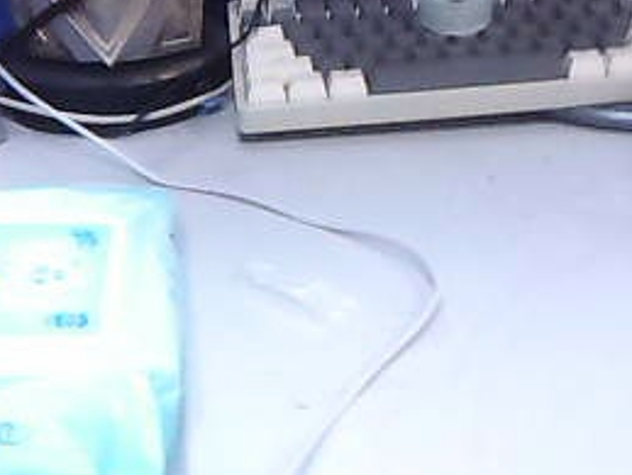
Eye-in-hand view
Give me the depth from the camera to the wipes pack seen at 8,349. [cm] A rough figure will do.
40 cm.
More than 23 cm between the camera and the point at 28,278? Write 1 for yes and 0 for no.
1
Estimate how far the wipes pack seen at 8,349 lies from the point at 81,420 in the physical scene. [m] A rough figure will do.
0.05 m.
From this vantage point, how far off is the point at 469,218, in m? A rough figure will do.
0.58 m.
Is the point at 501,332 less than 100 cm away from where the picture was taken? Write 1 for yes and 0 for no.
1
